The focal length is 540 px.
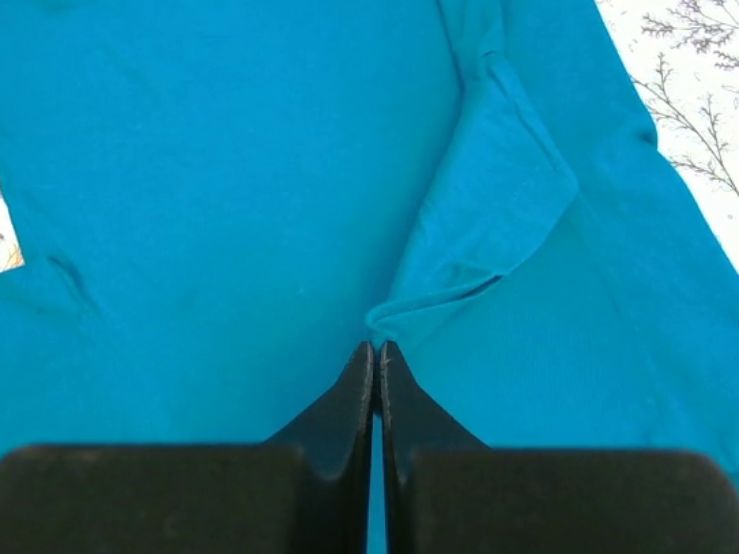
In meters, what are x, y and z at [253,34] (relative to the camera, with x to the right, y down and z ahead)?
(-0.061, -0.129, 0.286)

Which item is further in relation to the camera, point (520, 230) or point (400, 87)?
point (400, 87)

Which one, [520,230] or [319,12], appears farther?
[319,12]

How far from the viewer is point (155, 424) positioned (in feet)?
0.83

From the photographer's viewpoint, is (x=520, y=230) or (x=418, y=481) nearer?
(x=418, y=481)

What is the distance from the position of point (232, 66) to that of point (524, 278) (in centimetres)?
18.7

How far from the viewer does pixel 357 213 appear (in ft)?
0.88

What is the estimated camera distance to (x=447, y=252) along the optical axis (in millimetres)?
248

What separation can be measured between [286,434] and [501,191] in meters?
0.20

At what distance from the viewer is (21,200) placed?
273mm

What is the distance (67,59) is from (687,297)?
0.34 metres

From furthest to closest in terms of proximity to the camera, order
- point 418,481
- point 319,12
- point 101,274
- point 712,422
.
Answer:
point 319,12 → point 101,274 → point 712,422 → point 418,481

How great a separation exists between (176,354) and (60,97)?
151 mm

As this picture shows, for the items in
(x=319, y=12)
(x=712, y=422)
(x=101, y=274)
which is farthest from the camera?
(x=319, y=12)

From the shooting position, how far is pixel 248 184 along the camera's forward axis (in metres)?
0.27

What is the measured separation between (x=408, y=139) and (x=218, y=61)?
4.31 inches

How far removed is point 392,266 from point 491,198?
5.8 cm

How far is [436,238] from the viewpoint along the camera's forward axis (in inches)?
9.75

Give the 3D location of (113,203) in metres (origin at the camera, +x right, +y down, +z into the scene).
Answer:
(-0.130, -0.037, 0.273)

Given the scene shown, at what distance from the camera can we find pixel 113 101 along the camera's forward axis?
0.926 ft

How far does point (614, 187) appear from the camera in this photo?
0.25m

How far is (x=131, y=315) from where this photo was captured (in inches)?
10.34

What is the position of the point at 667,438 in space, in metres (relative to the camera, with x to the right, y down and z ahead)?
(0.139, 0.075, 0.242)
